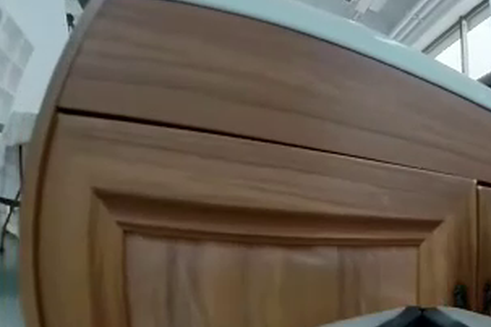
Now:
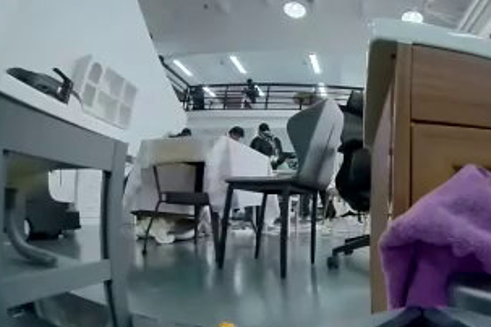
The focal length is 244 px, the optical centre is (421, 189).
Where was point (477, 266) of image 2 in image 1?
moved
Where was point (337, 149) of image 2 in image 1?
hidden
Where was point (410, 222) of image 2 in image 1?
moved
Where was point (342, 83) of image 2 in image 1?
hidden
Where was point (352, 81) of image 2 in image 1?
hidden
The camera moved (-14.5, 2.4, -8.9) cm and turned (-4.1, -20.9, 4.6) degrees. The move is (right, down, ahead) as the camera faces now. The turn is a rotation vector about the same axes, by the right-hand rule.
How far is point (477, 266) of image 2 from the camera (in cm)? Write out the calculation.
Match in image 1: it moved, so can't triangulate
Estimated depth ≈ 11.3 cm
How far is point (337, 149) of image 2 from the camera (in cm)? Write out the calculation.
Match in image 1: hidden, so can't triangulate
Estimated depth ≈ 130.2 cm
